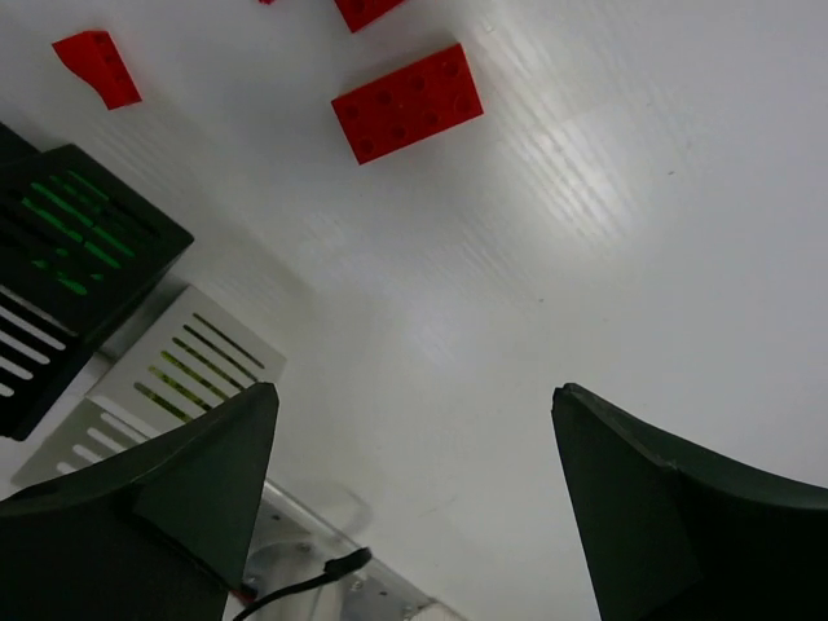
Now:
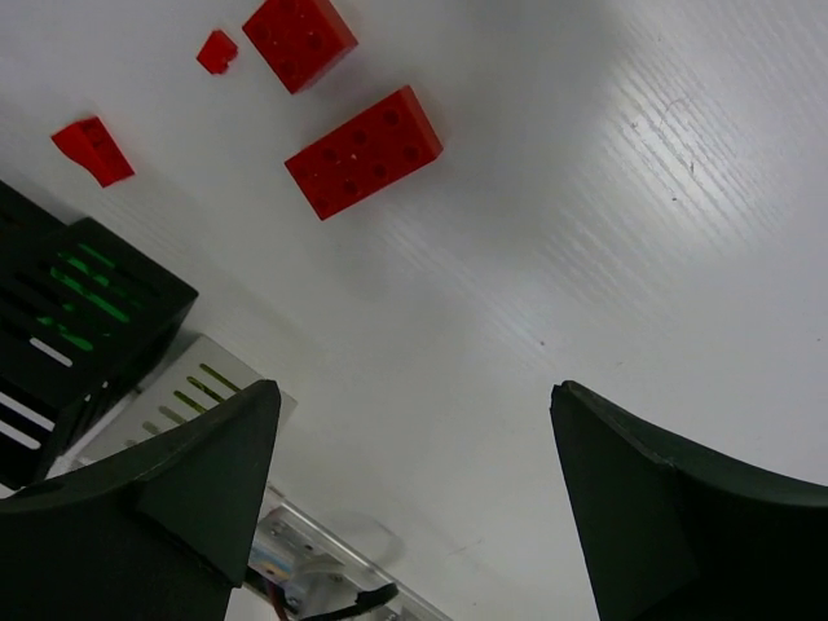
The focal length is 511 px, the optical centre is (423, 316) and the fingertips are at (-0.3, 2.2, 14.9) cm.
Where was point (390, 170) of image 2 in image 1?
[442, 119]
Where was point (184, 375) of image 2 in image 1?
[171, 333]
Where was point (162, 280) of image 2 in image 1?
[157, 220]
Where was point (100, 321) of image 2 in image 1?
[84, 265]
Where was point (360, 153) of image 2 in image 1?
[415, 99]
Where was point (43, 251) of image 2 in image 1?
[15, 180]
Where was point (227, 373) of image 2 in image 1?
[221, 326]
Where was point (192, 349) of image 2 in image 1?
[179, 302]
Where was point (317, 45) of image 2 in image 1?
out of view
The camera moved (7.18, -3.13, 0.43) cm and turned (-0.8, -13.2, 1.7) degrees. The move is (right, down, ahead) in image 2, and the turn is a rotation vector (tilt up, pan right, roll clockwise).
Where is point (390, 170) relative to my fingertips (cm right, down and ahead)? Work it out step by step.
Same point in image 1: (442, 119)
Lens distortion: small
Corrected for the turn = (442, 119) rotated by (0.8, 13.2, -1.7) degrees = (557, 101)
Parallax in x = 557 - 390 = 167 px
Pixels from centre = 557 - 423 = 134 px
Depth = (focal length * move right - pixels from centre * move ahead) / parallax = (511 * 7.18 - 134 * 0.43) / 167 = (3668.98 - 57.62) / 167 = 3611.36 / 167 = 21.6 cm
Right of the camera = (x - centre x) * depth / focal length = (390 - 423) * 21.6 / 511 = -1.4 cm
Down from the camera = (y - centre y) * depth / focal length = (170 - 316) * 21.6 / 511 = -6.2 cm
Offset = (right, down, depth) - fingertips = (-1.4, -6.2, 21.6) - (-0.3, 2.2, 14.9) = (-1.1, -8.4, 6.7) cm
Between the fingers? no
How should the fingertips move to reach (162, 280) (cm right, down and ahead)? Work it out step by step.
Same point in image 1: (157, 220)
Lens distortion: small
Corrected for the turn = (157, 220) rotated by (0.8, 13.2, -1.7) degrees = (290, 227)
Parallax in x = 290 - 162 = 128 px
Pixels from centre = 290 - 423 = -133 px
Depth = (focal length * move right - pixels from centre * move ahead) / parallax = (511 * 7.18 - (-133) * 0.43) / 128 = (3668.98 - (-57.19)) / 128 = 3726.17 / 128 = 29.1 cm
Right of the camera = (x - centre x) * depth / focal length = (162 - 423) * 29.1 / 511 = -14.9 cm
Down from the camera = (y - centre y) * depth / focal length = (280 - 316) * 29.1 / 511 = -2.1 cm
Offset = (right, down, depth) - fingertips = (-14.9, -2.1, 29.1) - (-0.3, 2.2, 14.9) = (-14.6, -4.3, 14.2) cm
Between the fingers? no
